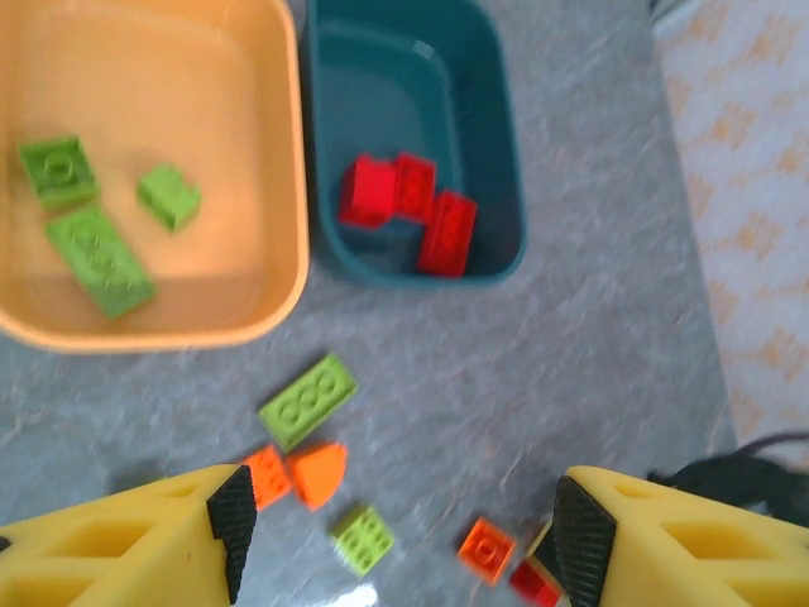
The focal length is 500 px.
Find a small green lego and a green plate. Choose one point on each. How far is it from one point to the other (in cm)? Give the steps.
Small green lego: pixel (360, 536), depth: about 32.8 cm
Green plate: pixel (306, 402), depth: about 33.8 cm
Gap across the image: about 9.5 cm
Depth gap = 33.8 - 32.8 = 1.0 cm
Distance = sqrt(gap across the image^2 + depth gap^2) = sqrt(9.5^2 + 1.0^2) = 9.6 cm
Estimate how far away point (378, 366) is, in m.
0.375
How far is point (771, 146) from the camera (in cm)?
56.4
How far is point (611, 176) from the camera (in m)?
0.537
